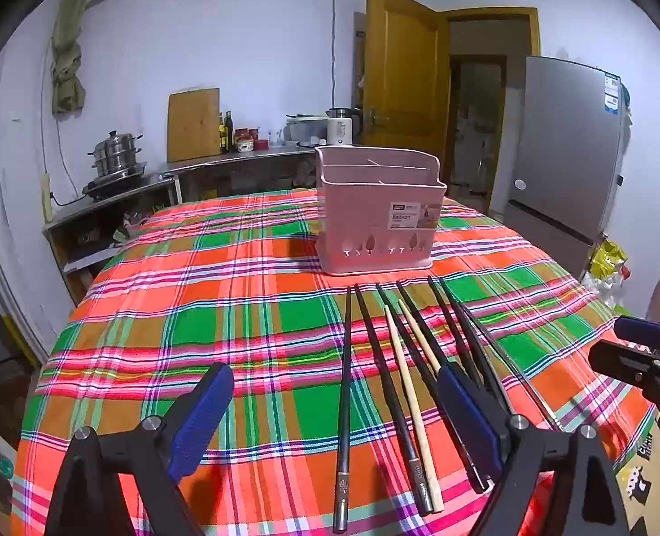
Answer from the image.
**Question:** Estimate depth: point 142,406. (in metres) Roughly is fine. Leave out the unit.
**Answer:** 0.16

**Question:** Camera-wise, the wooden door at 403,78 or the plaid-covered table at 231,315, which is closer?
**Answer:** plaid-covered table

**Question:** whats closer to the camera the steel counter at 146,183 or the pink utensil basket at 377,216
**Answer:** pink utensil basket

